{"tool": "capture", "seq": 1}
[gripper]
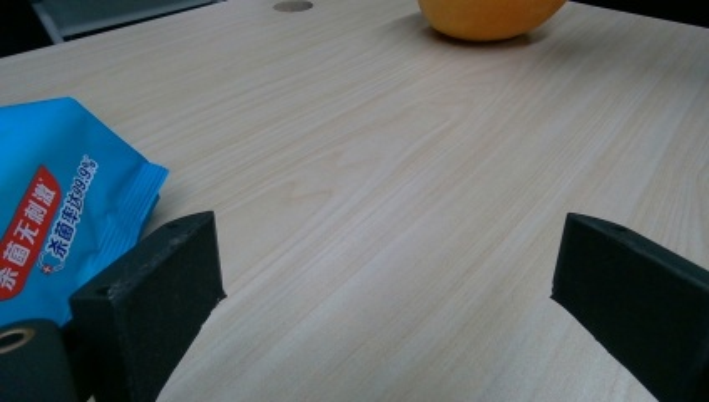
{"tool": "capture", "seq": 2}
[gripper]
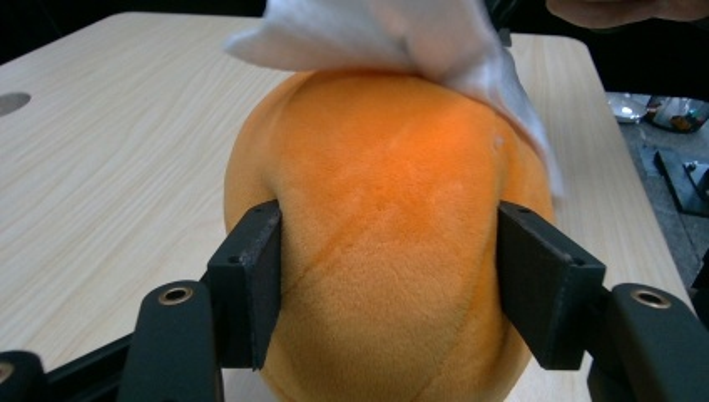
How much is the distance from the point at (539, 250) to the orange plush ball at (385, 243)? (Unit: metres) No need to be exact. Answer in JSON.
{"answer_m": 0.03}
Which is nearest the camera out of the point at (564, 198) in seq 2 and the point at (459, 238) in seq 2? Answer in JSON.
{"answer": "point at (459, 238) in seq 2"}
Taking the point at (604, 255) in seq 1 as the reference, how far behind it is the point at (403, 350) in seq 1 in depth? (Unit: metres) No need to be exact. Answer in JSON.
{"answer_m": 0.07}
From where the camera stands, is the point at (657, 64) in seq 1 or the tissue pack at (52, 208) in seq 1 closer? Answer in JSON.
{"answer": "tissue pack at (52, 208) in seq 1"}
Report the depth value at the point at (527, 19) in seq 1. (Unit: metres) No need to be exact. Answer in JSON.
{"answer_m": 0.32}
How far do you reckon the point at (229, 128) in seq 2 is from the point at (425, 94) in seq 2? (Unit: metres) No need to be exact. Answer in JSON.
{"answer_m": 0.21}
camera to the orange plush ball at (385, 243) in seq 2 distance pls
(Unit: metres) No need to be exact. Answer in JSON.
{"answer_m": 0.08}
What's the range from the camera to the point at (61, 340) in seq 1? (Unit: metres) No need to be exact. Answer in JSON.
{"answer_m": 0.05}
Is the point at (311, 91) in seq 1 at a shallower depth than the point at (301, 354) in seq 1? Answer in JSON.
{"answer": false}
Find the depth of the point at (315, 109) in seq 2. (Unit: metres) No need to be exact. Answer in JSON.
{"answer_m": 0.09}
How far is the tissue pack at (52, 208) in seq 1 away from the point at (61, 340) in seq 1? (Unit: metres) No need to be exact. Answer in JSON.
{"answer_m": 0.10}
